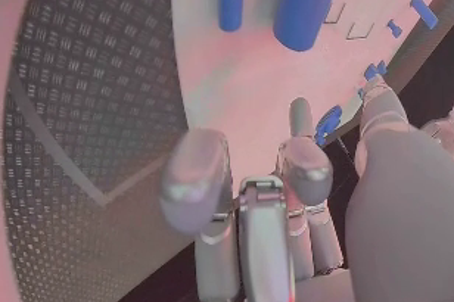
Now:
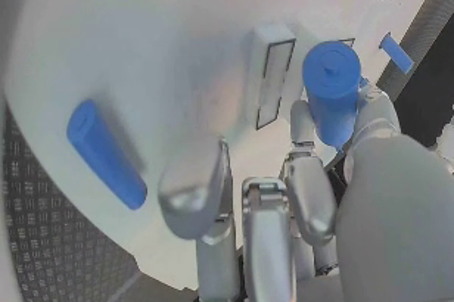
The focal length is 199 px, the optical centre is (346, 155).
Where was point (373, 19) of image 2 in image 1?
out of view
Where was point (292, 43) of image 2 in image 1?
out of view
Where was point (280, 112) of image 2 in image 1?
[340, 15]
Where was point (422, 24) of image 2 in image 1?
[442, 1]
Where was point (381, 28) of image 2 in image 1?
out of view
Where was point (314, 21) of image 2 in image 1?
out of view
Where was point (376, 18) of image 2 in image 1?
out of view
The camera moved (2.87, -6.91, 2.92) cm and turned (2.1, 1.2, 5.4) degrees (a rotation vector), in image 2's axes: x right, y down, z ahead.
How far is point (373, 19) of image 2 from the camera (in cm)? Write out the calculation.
Same point in image 1: out of view, so can't triangulate
Estimated depth: about 18.0 cm
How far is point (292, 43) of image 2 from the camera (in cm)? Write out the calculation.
Same point in image 1: out of view, so can't triangulate
Estimated depth: about 10.0 cm
